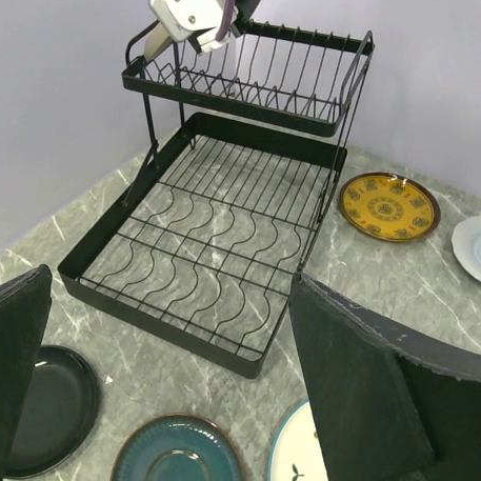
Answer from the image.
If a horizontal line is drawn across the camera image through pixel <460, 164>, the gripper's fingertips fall below it.
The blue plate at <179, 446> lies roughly 37.2 cm from the fingertips.
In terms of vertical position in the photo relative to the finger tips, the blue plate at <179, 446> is further down.
